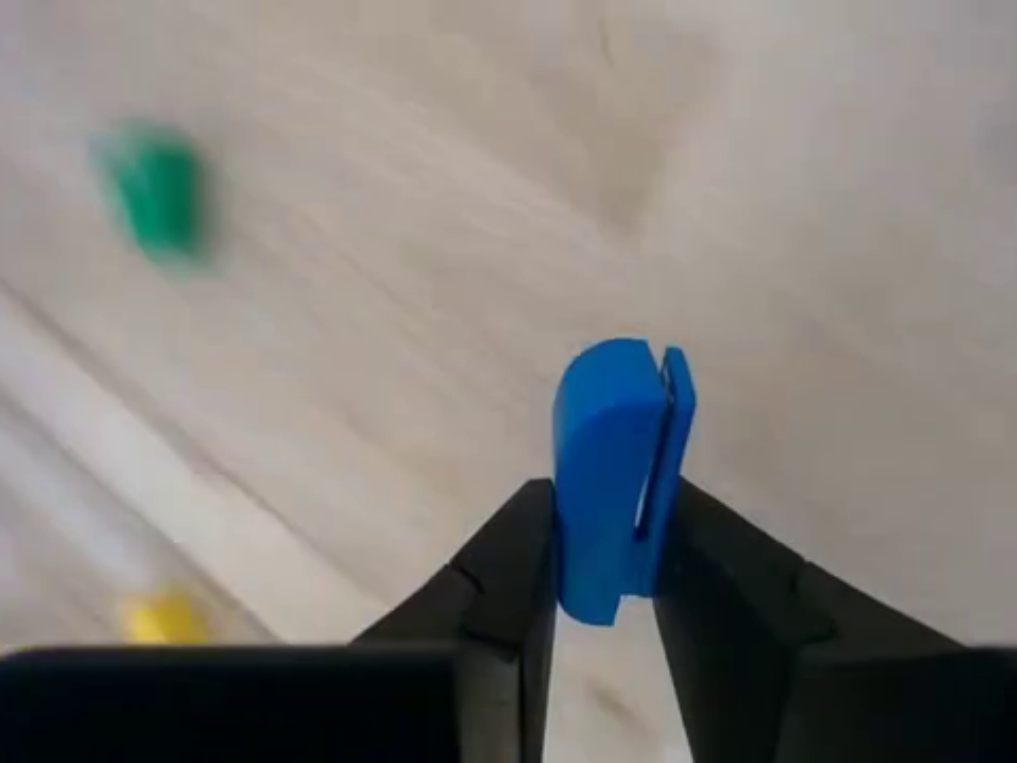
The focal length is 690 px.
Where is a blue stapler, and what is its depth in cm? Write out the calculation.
Pixel: (617, 477)
Edges: (623, 340), (623, 596)
Size in the image = 596 − 340 = 256 px
True size ≈ 3.7 cm
Depth = focal length × true size ÷ size in the image = 690 × 3.7 ÷ 256 = 10.0 cm
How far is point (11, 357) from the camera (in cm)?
28.5
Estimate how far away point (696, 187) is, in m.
0.154
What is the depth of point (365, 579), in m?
0.224
